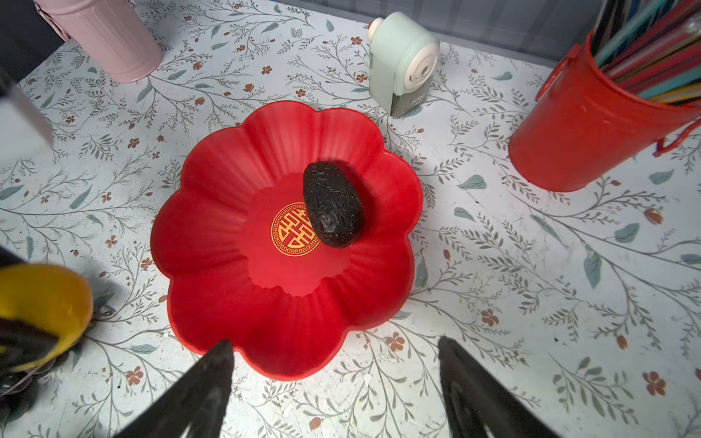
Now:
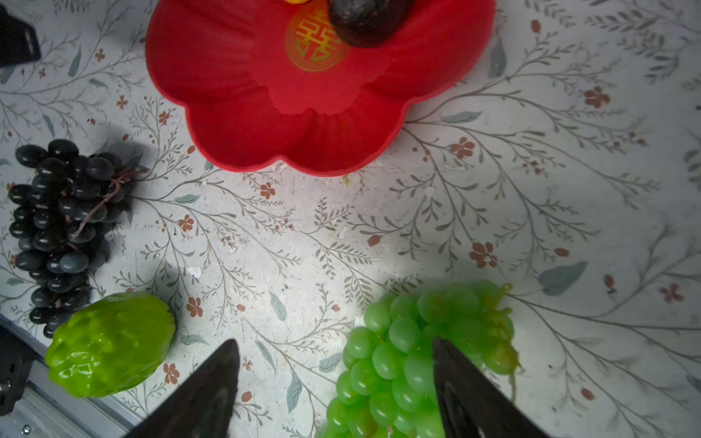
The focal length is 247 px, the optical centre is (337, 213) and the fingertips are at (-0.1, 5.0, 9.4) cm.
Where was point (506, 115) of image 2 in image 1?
[428, 319]
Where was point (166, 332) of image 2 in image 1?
out of view
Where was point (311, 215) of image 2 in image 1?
[261, 387]
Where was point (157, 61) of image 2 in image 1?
[161, 234]
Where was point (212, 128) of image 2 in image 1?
[188, 299]
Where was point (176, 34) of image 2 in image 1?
[182, 214]
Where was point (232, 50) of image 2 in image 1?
[226, 224]
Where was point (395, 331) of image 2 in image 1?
out of view
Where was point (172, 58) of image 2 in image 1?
[174, 232]
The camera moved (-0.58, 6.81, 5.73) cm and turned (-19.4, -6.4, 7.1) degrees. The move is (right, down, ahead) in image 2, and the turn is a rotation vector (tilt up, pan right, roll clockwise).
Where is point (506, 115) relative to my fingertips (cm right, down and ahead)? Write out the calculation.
Match in image 1: (428, 319)
Lens distortion: small, but non-square pixels can throw off triangulation
Estimated depth ~ 18.1 cm
Right of the camera ~ 12.5 cm
Down from the camera ~ -6.7 cm
From the fingertips = (right, down, depth) - fingertips = (12.5, -6.7, 18.1) - (-0.1, 5.0, 9.4) = (12.6, -11.7, 8.7) cm
Would the fingertips close on that exact spot? no
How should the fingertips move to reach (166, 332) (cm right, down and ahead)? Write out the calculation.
Match in image 1: out of view, so can't triangulate
Estimated depth ~ 21.2 cm
Right of the camera ~ -14.7 cm
Down from the camera ~ 9.6 cm
From the fingertips = (right, down, depth) - fingertips = (-14.7, 9.6, 21.2) - (-0.1, 5.0, 9.4) = (-14.6, 4.6, 11.8) cm
Would the fingertips close on that exact spot? no
